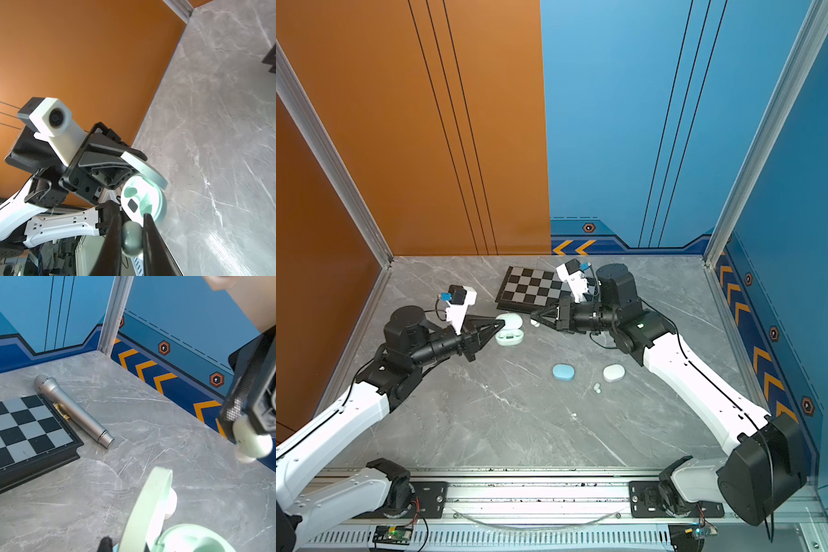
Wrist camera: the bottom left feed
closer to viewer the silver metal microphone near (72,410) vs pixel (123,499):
pixel (123,499)
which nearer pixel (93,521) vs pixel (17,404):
pixel (93,521)
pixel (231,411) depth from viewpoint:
13.7 cm
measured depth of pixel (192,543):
11.3 cm
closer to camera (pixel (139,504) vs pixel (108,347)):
pixel (139,504)
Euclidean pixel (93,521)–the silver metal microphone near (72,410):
23.2 cm
